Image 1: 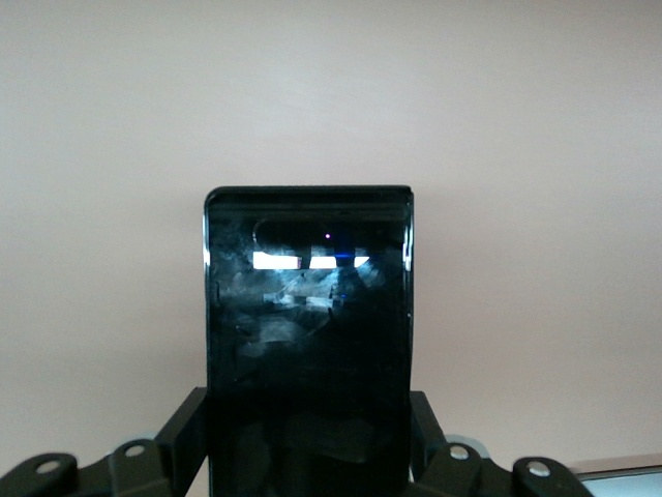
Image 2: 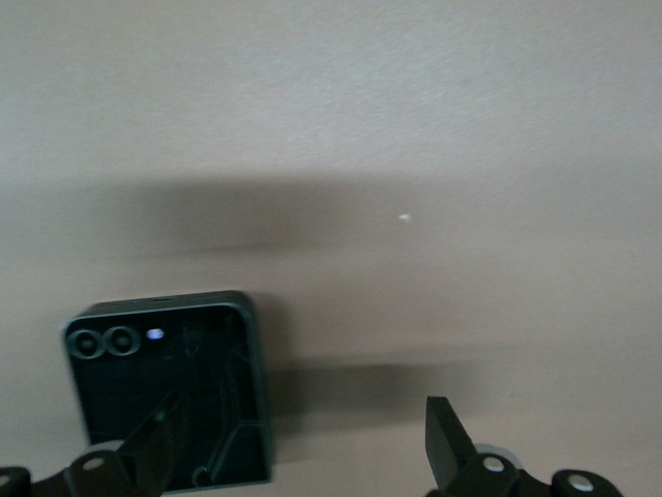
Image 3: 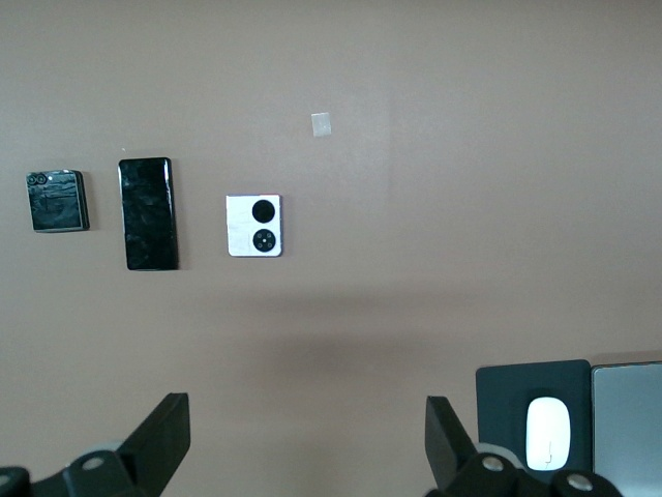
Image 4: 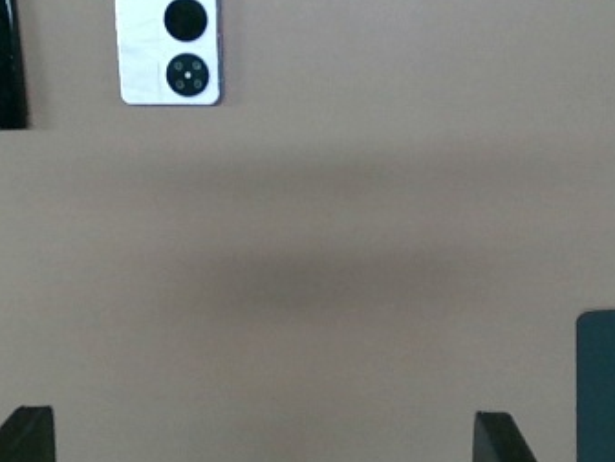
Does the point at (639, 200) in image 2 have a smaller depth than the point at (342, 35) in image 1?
Yes
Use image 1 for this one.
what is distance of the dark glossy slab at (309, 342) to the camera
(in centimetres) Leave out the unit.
13.4
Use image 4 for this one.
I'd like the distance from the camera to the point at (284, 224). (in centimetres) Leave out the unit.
55.3
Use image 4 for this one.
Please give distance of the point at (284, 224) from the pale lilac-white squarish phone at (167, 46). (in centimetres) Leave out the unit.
16.0
